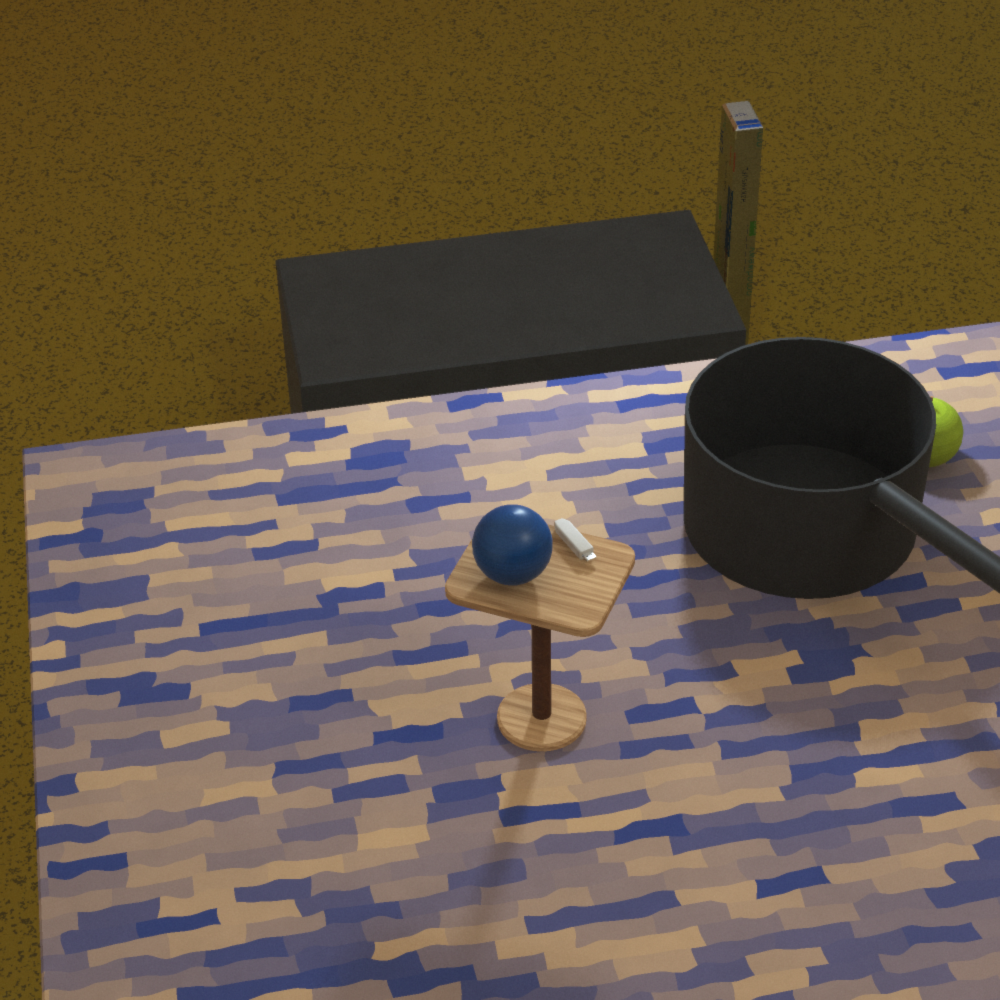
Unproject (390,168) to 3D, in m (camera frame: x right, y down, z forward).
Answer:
(-0.201, -0.609, 4.003)

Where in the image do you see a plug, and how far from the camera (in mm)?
(574, 540), 1561 mm

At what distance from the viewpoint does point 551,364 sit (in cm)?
299.8

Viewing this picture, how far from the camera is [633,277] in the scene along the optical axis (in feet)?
10.224

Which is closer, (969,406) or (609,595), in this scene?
(609,595)

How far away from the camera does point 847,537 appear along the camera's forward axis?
1706 mm

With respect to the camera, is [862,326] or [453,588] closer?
[453,588]

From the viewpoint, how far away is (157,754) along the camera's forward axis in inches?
64.24

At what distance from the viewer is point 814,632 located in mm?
1718

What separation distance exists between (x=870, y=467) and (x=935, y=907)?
18.55 inches

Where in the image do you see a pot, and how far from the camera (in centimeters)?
(818, 443), 188.4 centimeters

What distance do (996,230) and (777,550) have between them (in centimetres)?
225.3

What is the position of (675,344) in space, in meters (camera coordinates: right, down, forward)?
(0.243, -0.215, 3.016)

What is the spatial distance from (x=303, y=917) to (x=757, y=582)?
0.473 meters

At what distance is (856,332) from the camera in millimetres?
3594

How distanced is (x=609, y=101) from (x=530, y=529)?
9.137 ft

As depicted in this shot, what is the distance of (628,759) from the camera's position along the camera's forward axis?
1.619m

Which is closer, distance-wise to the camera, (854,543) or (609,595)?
(609,595)

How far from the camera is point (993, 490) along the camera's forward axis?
6.052 feet
